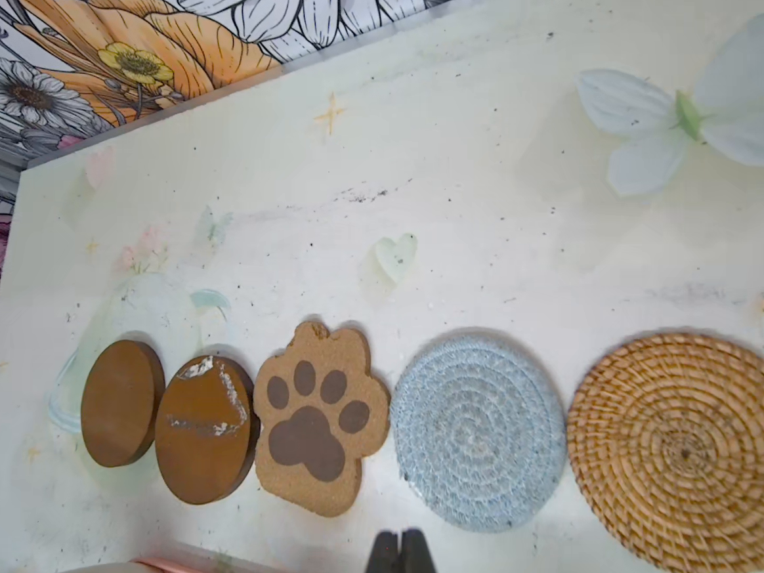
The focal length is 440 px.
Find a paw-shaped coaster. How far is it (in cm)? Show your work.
Pixel: (321, 402)
Opposite edges: (281, 496), (355, 330)
Size in the image = sqrt((355 - 281)^2 + (496 - 330)^2) = 182 px
Physical size: about 12.3 cm
Depth = focal length * physical size / size in the image = 440 * 12.3 / 182 = 29.7 cm
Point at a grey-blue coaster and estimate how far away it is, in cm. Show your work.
Pixel: (478, 413)
Opposite edges: (420, 495), (539, 367)
Size in the image = sqrt((539 - 420)^2 + (495 - 367)^2) = 175 px
Physical size: about 10.2 cm
Depth = focal length * physical size / size in the image = 440 * 10.2 / 175 = 25.6 cm
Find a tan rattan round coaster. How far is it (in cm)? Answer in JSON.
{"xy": [697, 451], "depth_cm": 21.5}
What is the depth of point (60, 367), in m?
0.485
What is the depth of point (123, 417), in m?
0.404
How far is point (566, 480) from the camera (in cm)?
24.2
